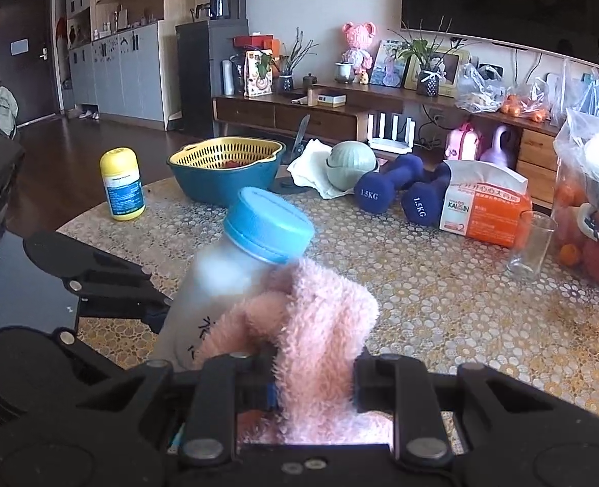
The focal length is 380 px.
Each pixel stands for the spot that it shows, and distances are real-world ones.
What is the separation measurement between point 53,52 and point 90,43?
1.226 m

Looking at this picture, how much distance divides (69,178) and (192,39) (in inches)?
52.88

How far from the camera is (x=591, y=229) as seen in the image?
39.8 cm

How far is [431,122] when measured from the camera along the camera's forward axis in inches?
77.65

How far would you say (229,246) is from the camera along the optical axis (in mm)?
169

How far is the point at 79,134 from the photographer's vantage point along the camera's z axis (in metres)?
3.533

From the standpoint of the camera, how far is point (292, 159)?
2.135 ft

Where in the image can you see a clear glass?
(531,244)

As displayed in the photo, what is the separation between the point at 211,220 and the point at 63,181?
93.56 inches

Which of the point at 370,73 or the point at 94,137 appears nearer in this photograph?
the point at 370,73

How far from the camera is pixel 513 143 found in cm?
148.6

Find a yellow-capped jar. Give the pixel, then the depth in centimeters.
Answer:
(122, 183), 54.7 centimeters

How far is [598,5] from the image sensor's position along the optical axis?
40.80 inches

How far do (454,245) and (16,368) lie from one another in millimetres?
516

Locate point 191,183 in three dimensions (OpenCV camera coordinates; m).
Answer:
(-0.173, -0.096, 0.587)

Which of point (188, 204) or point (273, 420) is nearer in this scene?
point (273, 420)

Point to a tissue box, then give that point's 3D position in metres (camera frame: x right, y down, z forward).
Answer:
(488, 209), at (0.263, -0.049, 0.483)

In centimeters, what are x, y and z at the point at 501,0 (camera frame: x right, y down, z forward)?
(95.7, -118.9, 136.9)

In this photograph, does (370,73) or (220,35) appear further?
(220,35)

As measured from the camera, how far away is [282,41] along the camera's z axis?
2388 mm
